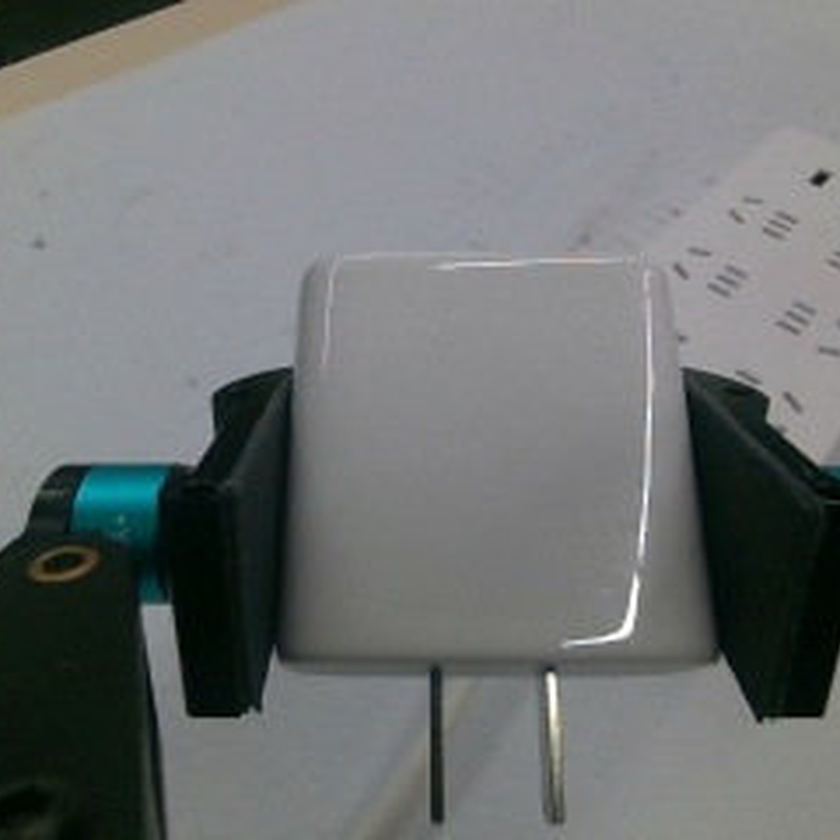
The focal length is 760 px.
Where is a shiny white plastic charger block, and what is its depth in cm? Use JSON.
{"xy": [498, 526], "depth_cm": 9.2}
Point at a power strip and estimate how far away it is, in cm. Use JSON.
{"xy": [806, 257], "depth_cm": 26.8}
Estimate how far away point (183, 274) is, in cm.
29.5
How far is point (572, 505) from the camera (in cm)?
9.3
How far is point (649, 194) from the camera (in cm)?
34.2
